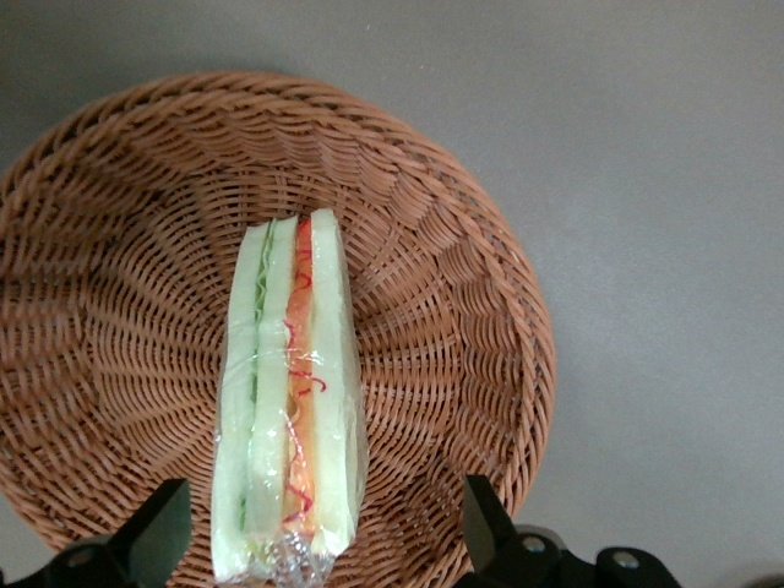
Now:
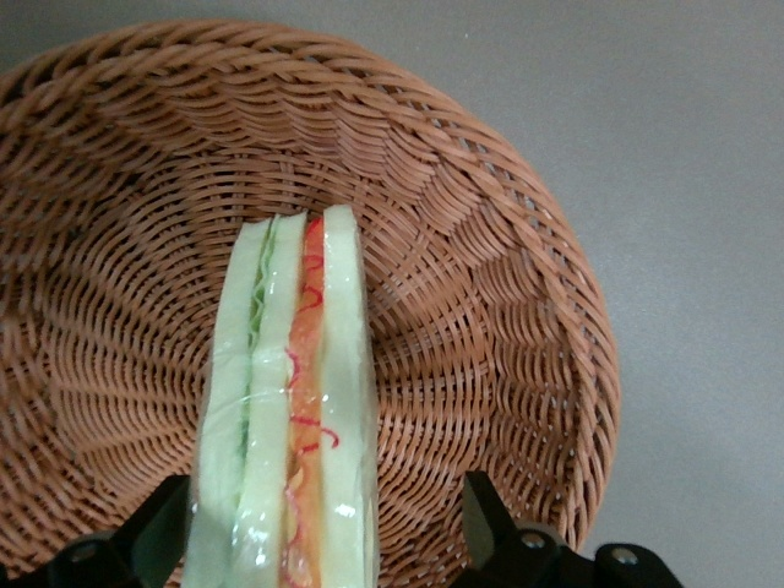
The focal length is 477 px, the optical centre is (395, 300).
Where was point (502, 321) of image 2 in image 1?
[463, 299]
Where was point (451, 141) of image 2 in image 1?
[405, 155]
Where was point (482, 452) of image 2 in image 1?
[455, 412]
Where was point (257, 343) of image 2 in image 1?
[262, 317]
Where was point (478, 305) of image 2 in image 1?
[443, 286]
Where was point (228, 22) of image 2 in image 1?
[230, 73]
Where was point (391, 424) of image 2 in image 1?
[376, 389]
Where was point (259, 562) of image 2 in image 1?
[268, 473]
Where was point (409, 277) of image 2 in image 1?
[385, 265]
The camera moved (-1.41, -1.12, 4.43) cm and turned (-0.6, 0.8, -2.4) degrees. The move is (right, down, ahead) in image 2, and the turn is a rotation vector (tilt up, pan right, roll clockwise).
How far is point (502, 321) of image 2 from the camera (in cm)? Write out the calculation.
Match in image 1: (463, 299)
Lens distortion: small
With the camera's turn undone = (463, 299) rotated by (0.6, -0.8, 2.4) degrees = (456, 297)
Disparity in x = 456 - 502 = -46 px
Pixels from centre = 456 - 395 = 61 px
Depth = (focal length · move right - pixels from centre · move ahead) / disparity = (477 · (-1.41) - 61 · 4.43) / (-46) = (-672.57 - 270.23) / (-46) = -942.8 / (-46) = 20.5 cm
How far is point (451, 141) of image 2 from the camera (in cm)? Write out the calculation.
Match in image 1: (405, 155)
Lens distortion: small
With the camera's turn undone = (405, 155) rotated by (0.6, -0.8, 2.4) degrees = (405, 150)
Disparity in x = 405 - 451 = -46 px
Pixels from centre = 405 - 395 = 10 px
Depth = (focal length · move right - pixels from centre · move ahead) / disparity = (477 · (-1.41) - 10 · 4.43) / (-46) = (-672.57 - 44.3) / (-46) = -716.87 / (-46) = 15.6 cm
